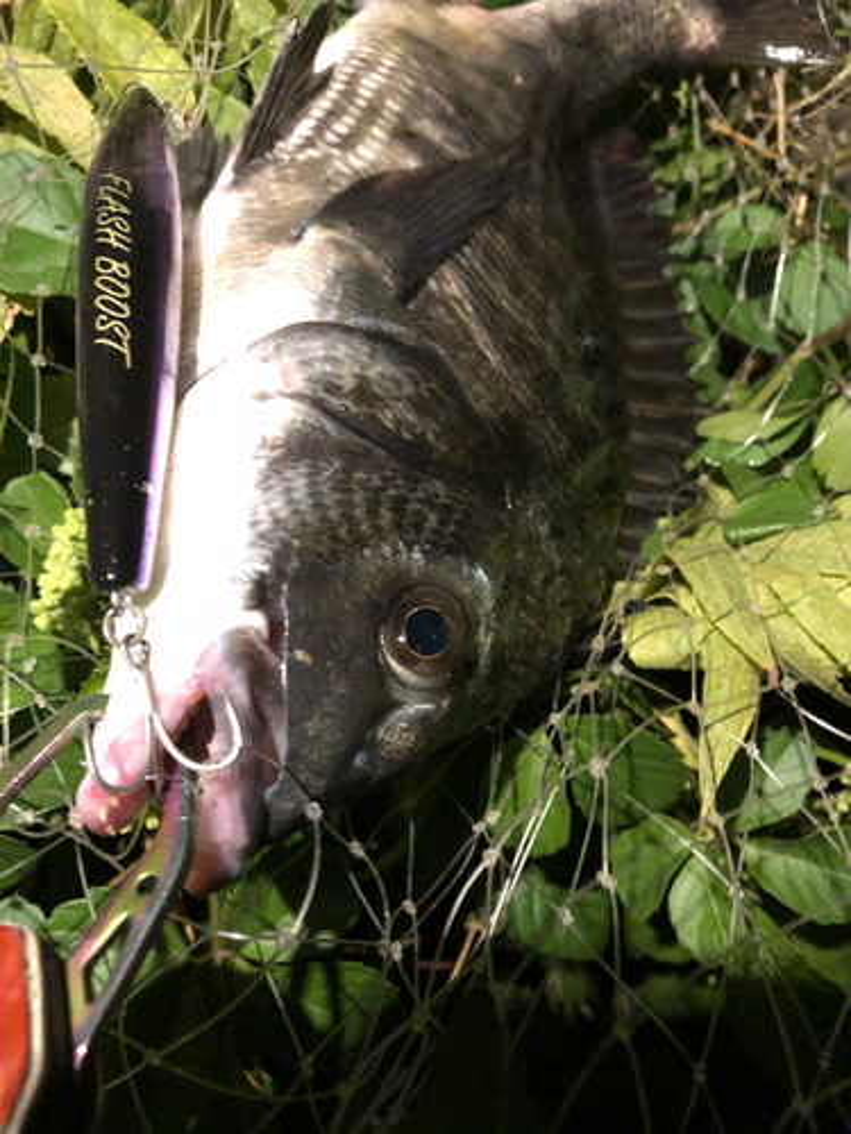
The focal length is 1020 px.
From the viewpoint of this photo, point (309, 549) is 19.8cm away.
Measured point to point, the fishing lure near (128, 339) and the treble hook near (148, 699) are 7.1cm apart.
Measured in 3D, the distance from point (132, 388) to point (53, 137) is 13.4cm.
